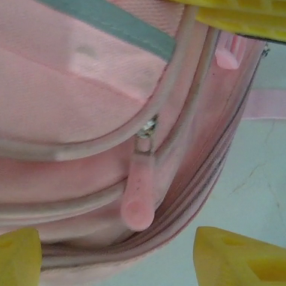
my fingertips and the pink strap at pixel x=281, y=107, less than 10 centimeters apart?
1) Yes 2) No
2) No

